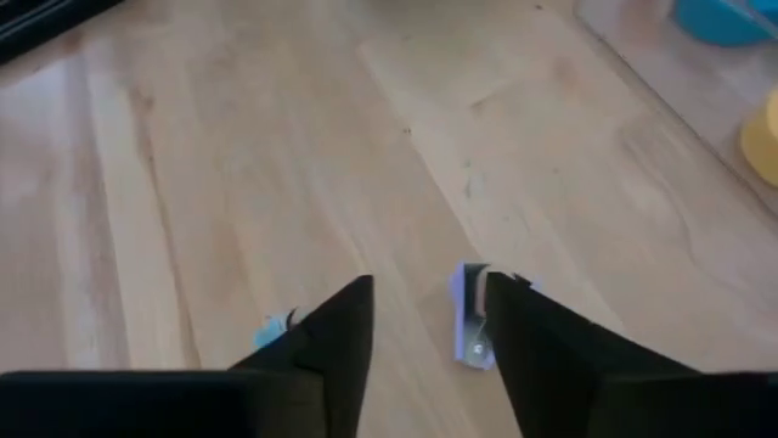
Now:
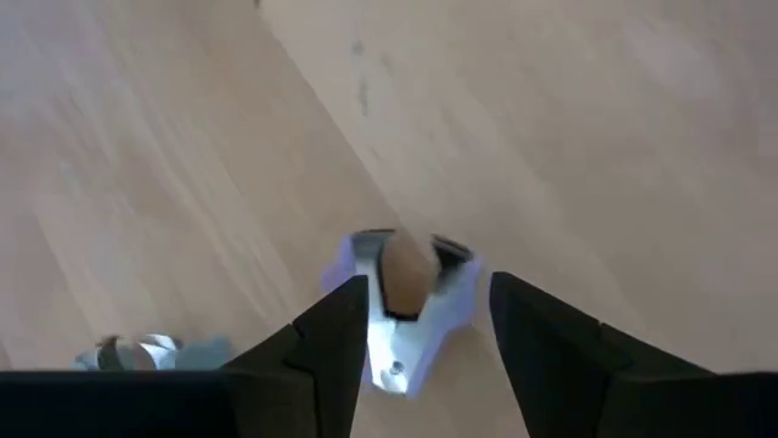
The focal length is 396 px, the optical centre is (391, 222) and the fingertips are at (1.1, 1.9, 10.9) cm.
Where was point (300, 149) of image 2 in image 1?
[421, 212]
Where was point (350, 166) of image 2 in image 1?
[453, 226]
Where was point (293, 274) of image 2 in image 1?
[408, 283]
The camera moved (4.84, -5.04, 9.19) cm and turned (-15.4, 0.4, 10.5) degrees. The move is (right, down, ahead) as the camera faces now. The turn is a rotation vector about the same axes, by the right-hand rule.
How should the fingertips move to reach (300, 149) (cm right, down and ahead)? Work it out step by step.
Same point in image 1: (421, 212)
Lens distortion: small
Without the rotation = (421, 212) rotated by (15.4, -0.4, -10.5) degrees = (407, 97)
Disparity in x = 407 - 300 = 107 px
Pixels from centre = 407 - 391 = 16 px
Depth = (focal length * move right - pixels from centre * move ahead) / disparity = (396 * 4.84 - 16 * 9.19) / 107 = (1916.64 - 147.04) / 107 = 1769.6 / 107 = 16.5 cm
Right of the camera = (x - centre x) * depth / focal length = (300 - 391) * 16.5 / 396 = -3.8 cm
Down from the camera = (y - centre y) * depth / focal length = (149 - 222) * 16.5 / 396 = -3.0 cm
Offset = (right, down, depth) - fingertips = (-3.8, -3.0, 16.5) - (1.1, 1.9, 10.9) = (-4.9, -4.9, 5.6) cm
Would the fingertips close on that exact spot? no
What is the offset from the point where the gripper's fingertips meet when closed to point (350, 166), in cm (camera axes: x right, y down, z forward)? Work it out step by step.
Same point in image 1: (453, 226)
Lens distortion: small
Without the rotation = (453, 226) rotated by (15.4, -0.4, -10.5) degrees = (442, 106)
Disparity in x = 442 - 350 = 92 px
Pixels from centre = 442 - 391 = 51 px
Depth = (focal length * move right - pixels from centre * move ahead) / disparity = (396 * 4.84 - 51 * 9.19) / 92 = (1916.64 - 468.69) / 92 = 1447.95 / 92 = 15.7 cm
Right of the camera = (x - centre x) * depth / focal length = (350 - 391) * 15.7 / 396 = -1.6 cm
Down from the camera = (y - centre y) * depth / focal length = (166 - 222) * 15.7 / 396 = -2.2 cm
Offset = (right, down, depth) - fingertips = (-1.6, -2.2, 15.7) - (1.1, 1.9, 10.9) = (-2.7, -4.1, 4.8) cm
Would the fingertips close on that exact spot? no
